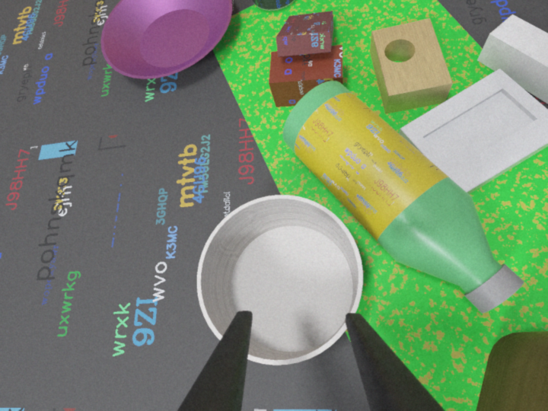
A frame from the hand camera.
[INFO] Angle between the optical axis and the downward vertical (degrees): 23
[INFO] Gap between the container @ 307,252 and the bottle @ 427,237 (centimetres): 1.5
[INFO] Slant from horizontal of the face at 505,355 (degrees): 90
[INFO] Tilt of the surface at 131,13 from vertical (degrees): 50
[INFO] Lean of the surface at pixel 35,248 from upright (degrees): 90
